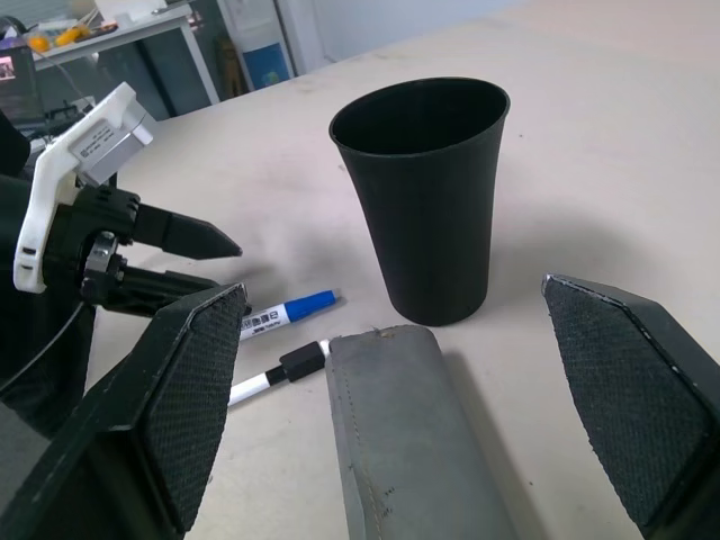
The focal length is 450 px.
**Tell me whether the point at (451, 488) is closer to the camera than the point at (276, 368). Yes or no?**
Yes.

**Can you estimate how far the point at (610, 473) is from the point at (665, 493)? I need it in cm. Digits only.**
1.3

**Tell me how far into the scene the point at (114, 298) sits, measured from the camera. I need it in cm. Digits only.**
23.7

**Between the point at (606, 246) and the point at (610, 473), which is at greater depth?**
point at (606, 246)

**Am I right that the point at (665, 493) is closer to the camera than the point at (470, 194), or not? Yes or no?**
Yes.

**What's the length of the vector from the point at (606, 246) to the point at (451, 488)? I need it in cm. Digits only.**
19.0

**Quick check: how far is the point at (276, 368) from the point at (114, 298)? I need it in cm. Digits only.**
9.4

